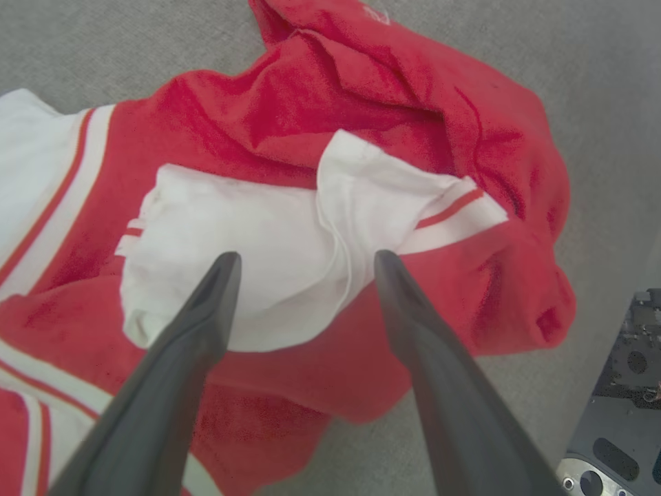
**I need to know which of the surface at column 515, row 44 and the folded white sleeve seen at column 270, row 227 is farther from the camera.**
The surface at column 515, row 44.

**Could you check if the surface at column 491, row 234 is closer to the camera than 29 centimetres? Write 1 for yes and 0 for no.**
1

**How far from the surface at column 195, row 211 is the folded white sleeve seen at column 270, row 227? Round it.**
About 0.03 metres.

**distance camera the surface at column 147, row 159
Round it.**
About 0.14 metres.

